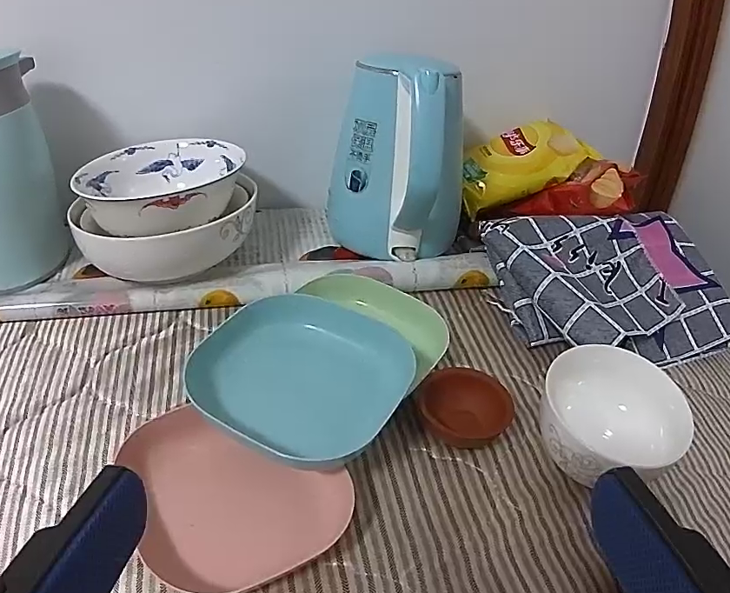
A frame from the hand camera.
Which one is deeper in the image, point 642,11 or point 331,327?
Point 642,11
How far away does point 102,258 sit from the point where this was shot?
Approx. 447 mm
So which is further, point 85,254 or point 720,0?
Point 720,0
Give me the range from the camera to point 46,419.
Approx. 365 mm
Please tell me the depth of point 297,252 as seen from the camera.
Approx. 579 mm
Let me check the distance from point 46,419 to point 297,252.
Approx. 316 mm
